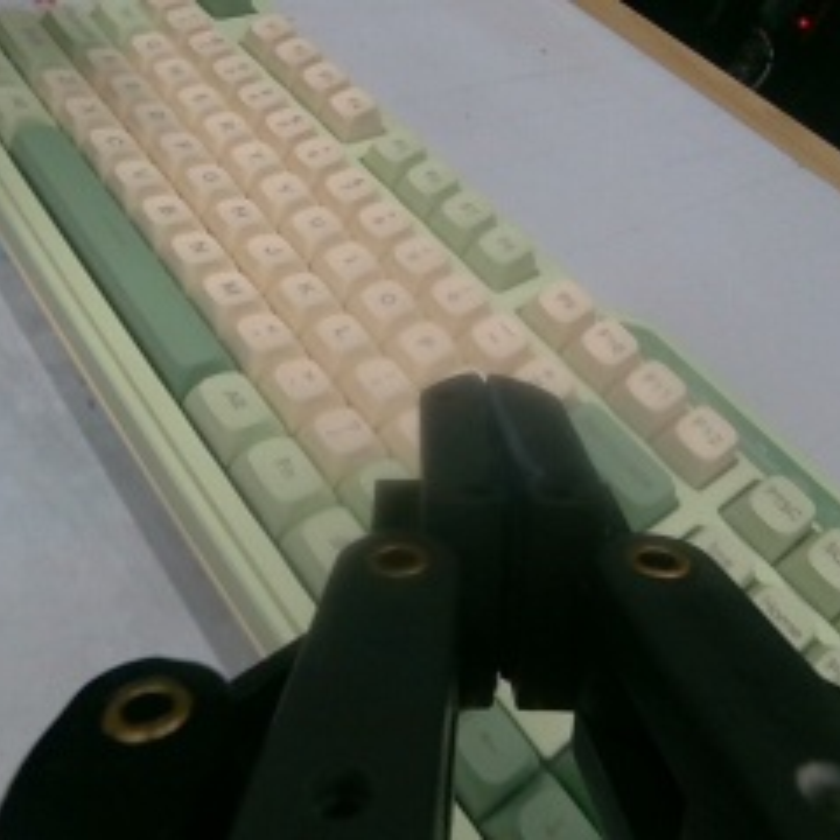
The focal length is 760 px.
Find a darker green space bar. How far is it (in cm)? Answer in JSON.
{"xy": [169, 327], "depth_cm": 20.1}
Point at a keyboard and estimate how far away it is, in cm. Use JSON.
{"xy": [278, 271], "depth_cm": 22.2}
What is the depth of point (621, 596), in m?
0.069
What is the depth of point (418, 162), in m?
0.262
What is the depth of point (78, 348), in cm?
21.1
